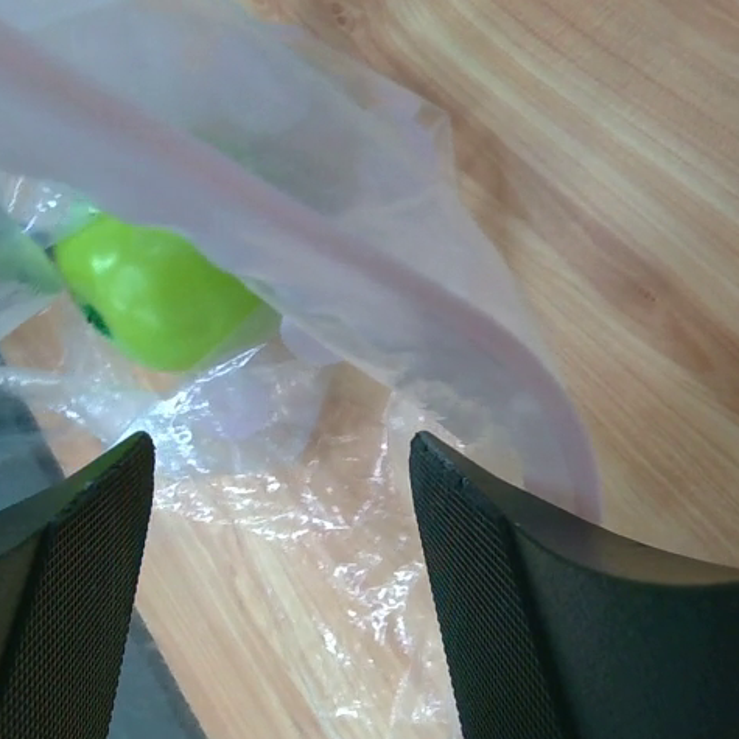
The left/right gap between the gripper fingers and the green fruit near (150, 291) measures 0.042 m left.
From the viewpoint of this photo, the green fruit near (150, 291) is 0.188 m away.
